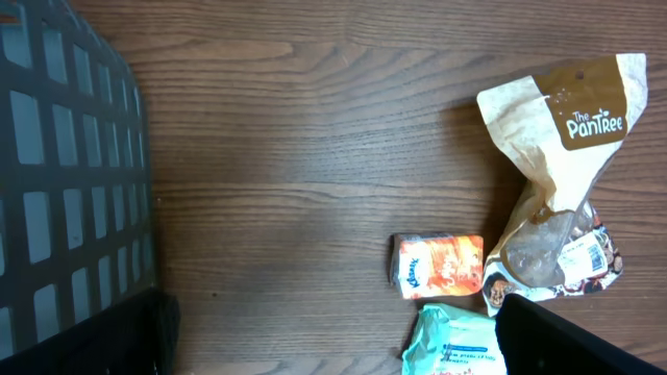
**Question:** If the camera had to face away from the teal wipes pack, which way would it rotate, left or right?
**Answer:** left

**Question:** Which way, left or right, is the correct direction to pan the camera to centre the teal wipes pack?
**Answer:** right

